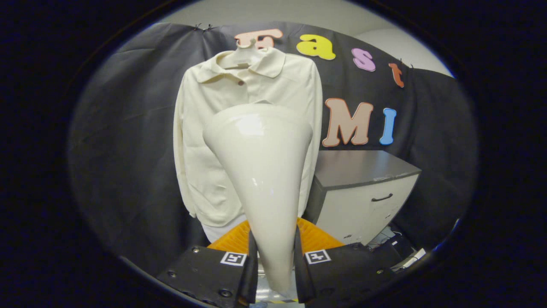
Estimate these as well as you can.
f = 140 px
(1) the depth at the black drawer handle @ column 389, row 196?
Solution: 15.0in
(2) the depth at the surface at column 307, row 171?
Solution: 13.9in
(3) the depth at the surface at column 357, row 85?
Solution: 24.0in
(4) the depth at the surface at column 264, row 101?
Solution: 11.8in
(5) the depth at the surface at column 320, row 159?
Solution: 20.5in
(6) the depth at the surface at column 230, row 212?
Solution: 14.9in
